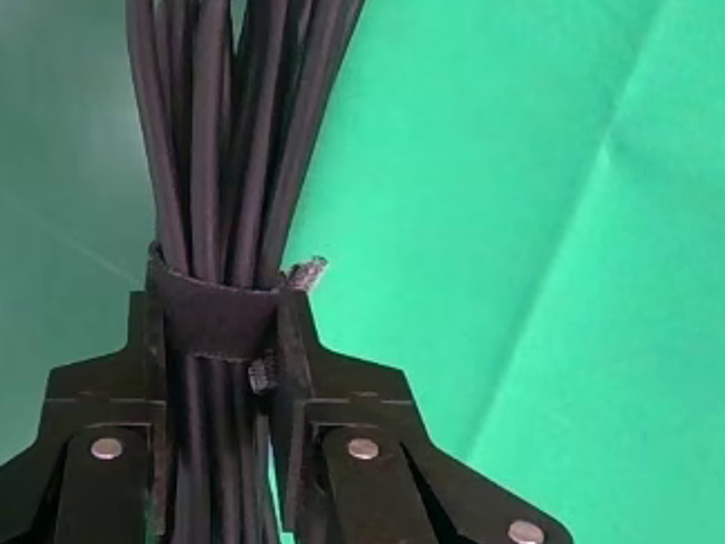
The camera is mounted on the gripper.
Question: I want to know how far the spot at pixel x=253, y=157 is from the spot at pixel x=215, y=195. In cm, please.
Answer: 0.8cm

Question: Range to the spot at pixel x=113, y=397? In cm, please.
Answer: 12.9cm

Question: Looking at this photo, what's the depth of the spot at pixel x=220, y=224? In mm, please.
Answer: 152mm

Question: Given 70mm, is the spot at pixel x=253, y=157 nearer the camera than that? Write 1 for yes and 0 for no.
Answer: 0

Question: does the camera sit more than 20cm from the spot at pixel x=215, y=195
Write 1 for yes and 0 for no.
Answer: 0

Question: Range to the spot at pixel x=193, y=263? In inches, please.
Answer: 6.0in

